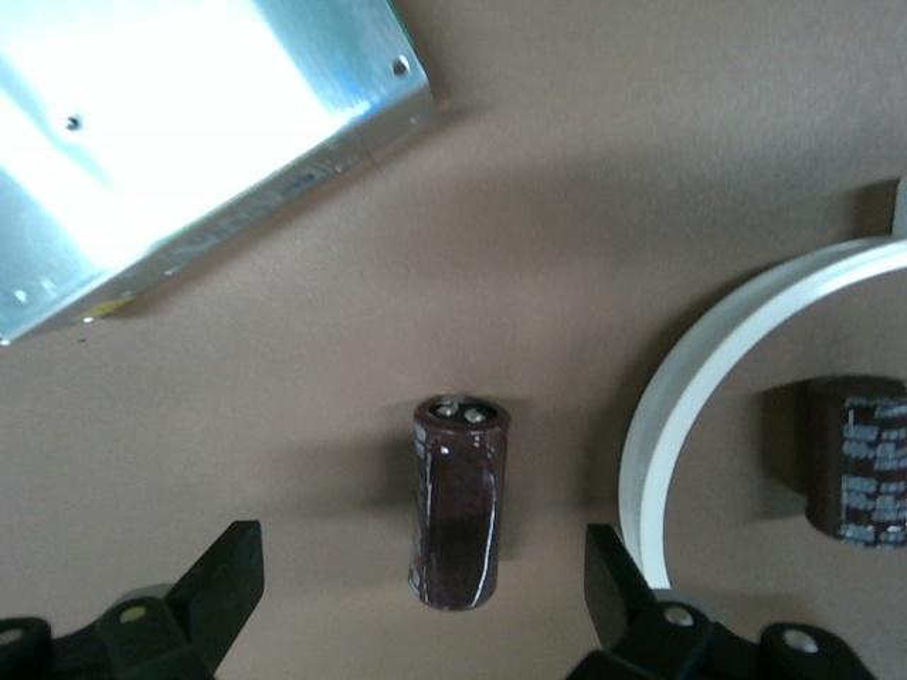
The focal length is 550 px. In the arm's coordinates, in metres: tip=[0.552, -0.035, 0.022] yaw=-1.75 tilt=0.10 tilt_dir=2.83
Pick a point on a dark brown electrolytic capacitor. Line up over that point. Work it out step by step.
Dark brown electrolytic capacitor: at (457, 505)
Where the gripper would land: (424, 547)
Error right in the image: about 0.011 m
Error up in the image: about 0.014 m
Image right, in the arm's axes = (cos(yaw), sin(yaw)) = (cos(-1.75), sin(-1.75)) = (-0.178, -0.984)
Image up, in the arm's axes = (-sin(yaw), cos(yaw)) = (0.984, -0.178)
Move = error right * image right + error up * image up = 0.011 * (-0.178, -0.984) + 0.014 * (0.984, -0.178) = (0.012, -0.013) m
Target = tip + move = (0.552, -0.035) + (0.012, -0.013) = (0.564, -0.048) m
Distance to move = sqrt(0.012^2 + (-0.013)^2) = 0.018 m
Lined up before moving (within 0.02 m)? 0.018 < 0.02, so yes
